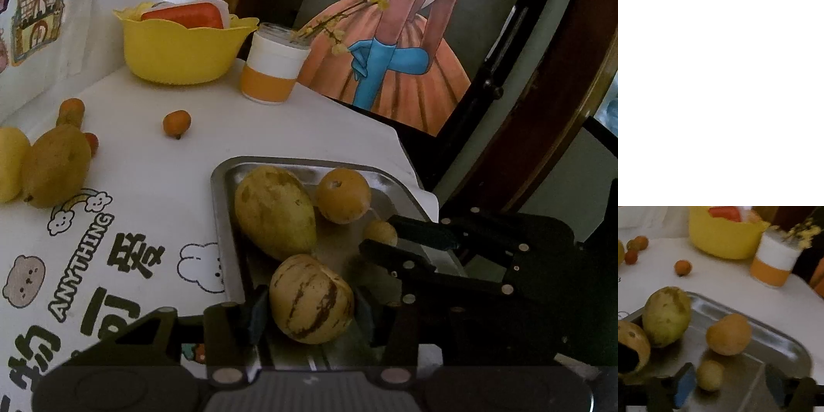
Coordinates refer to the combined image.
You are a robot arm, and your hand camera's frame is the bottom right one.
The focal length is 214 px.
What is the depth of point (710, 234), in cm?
40.4
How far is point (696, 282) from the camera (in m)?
0.35
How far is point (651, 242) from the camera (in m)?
0.44
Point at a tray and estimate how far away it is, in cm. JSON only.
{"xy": [796, 348], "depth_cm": 25.4}
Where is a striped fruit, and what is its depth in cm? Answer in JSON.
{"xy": [633, 339], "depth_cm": 15.8}
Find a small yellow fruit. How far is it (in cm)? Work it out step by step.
Position in the image: (710, 375)
Opposite edges: (708, 392), (711, 360)
Apparent size = sqrt((711 - 708)^2 + (392 - 360)^2) = 32 px
Actual size ≈ 2.8 cm
Distance from the camera = focal length * actual size / apparent size = 214 * 2.8 / 32 = 18.7 cm
